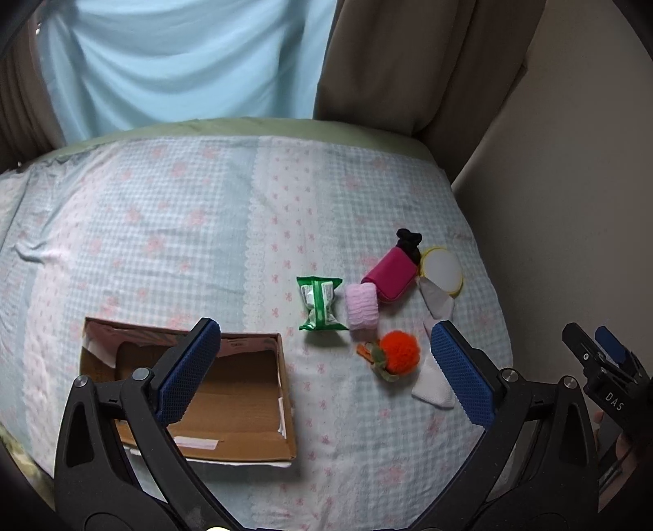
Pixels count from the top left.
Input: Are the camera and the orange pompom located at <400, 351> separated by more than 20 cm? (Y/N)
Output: Y.
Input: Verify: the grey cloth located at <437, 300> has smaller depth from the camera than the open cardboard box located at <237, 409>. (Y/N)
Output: N.
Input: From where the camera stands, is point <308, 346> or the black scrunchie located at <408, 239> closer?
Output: Point <308, 346>.
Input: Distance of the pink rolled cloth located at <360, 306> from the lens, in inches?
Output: Approx. 15.3 in.
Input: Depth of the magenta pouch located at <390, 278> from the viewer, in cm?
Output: Approx. 42.8 cm.
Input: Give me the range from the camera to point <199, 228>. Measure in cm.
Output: Approx. 45.2 cm.
